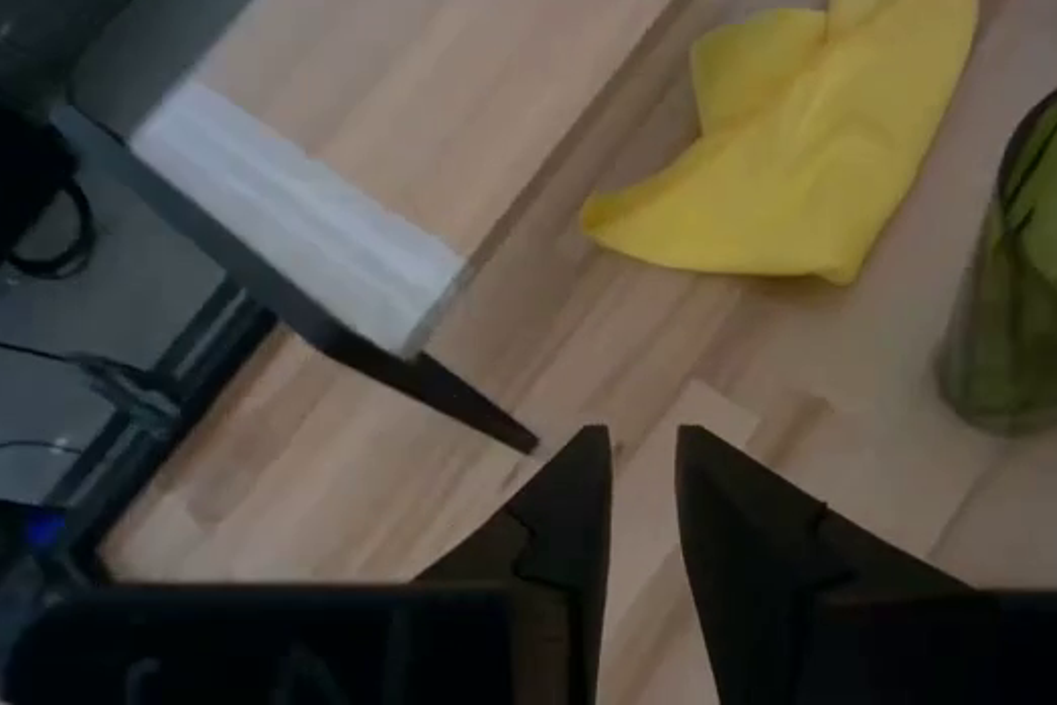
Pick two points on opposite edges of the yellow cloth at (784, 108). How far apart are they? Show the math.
Physical size ≈ 14.4 cm
Edge pixels: (692, 53), (909, 183)
Size in the image = sqrt((909 - 692)^2 + (183 - 53)^2) = 253 px
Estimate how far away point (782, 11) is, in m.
0.363
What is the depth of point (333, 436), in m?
0.396
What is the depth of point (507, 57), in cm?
25.5
